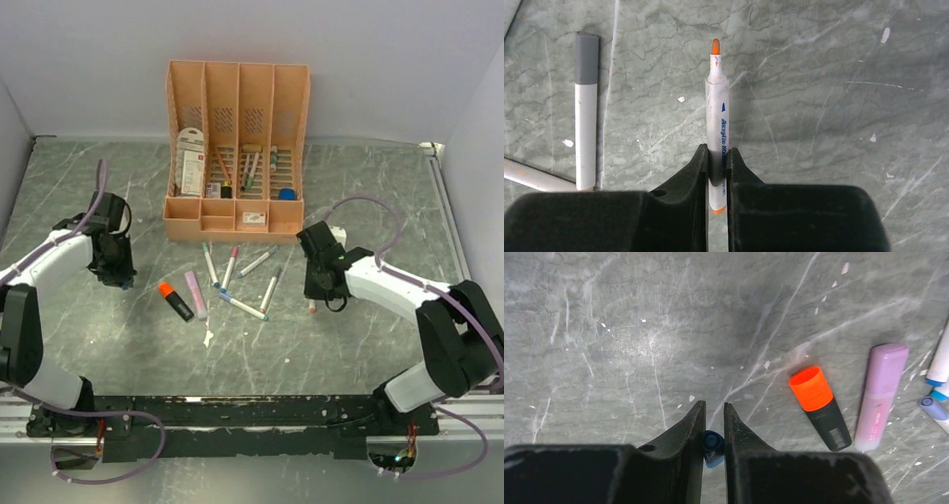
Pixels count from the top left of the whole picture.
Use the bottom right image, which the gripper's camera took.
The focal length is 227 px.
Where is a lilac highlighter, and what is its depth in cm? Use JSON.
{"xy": [880, 396], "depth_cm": 18.5}
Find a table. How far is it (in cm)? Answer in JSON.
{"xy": [635, 330], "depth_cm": 15.5}
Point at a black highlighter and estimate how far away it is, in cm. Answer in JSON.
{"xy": [830, 422], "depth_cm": 19.8}
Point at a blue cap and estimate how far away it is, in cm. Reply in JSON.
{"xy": [713, 448], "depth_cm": 11.7}
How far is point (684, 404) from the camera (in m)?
0.192
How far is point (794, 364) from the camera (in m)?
0.181
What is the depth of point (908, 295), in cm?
16.0
